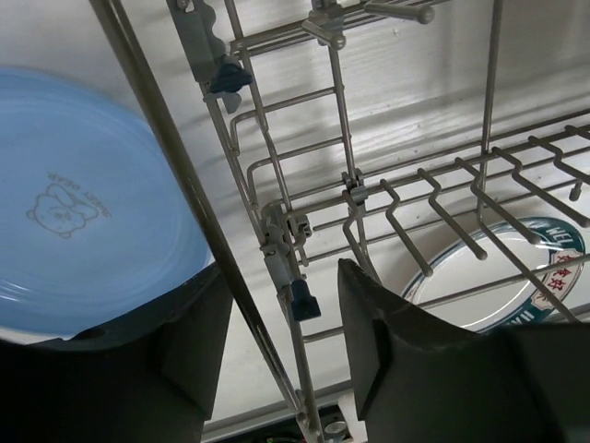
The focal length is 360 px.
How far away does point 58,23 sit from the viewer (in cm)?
18.3

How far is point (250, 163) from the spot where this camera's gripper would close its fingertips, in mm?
117

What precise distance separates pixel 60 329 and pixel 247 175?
0.190 metres

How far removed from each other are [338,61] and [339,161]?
2.76 inches

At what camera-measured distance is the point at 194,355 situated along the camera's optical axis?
0.094 m

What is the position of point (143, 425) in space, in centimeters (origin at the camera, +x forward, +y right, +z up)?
(6.9, -3.0, -3.8)

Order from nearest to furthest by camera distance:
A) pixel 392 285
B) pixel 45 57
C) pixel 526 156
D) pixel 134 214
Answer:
pixel 45 57 → pixel 134 214 → pixel 526 156 → pixel 392 285

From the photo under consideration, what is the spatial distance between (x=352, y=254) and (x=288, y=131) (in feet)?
0.418

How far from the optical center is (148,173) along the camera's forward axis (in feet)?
0.780

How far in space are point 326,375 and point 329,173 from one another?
26.8 cm

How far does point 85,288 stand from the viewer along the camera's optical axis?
27.6 cm

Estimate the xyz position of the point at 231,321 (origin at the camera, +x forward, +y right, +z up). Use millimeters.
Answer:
(339, -62, -89)

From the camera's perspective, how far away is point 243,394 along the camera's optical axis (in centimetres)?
41.7

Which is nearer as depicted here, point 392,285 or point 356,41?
point 356,41

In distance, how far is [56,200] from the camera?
0.237 m

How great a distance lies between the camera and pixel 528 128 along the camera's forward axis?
0.889ft

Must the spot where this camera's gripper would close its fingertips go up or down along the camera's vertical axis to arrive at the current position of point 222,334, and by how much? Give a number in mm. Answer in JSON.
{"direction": "down", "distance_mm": 22}

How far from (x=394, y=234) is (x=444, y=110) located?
0.351ft

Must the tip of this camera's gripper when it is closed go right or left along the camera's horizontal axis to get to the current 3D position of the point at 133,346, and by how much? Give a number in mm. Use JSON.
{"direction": "left", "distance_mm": 23}

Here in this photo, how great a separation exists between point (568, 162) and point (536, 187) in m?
0.033

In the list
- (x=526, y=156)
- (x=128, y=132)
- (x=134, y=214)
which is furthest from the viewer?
(x=526, y=156)

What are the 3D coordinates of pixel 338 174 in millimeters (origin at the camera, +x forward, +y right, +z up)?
(264, 30, 38)

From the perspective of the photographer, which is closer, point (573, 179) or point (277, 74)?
point (277, 74)

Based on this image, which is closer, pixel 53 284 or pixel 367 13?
pixel 367 13

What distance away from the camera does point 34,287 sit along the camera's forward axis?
266 millimetres

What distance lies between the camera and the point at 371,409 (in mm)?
82

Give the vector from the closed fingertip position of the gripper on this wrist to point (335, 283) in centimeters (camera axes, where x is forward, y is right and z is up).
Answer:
(18.4, 4.0, -3.6)
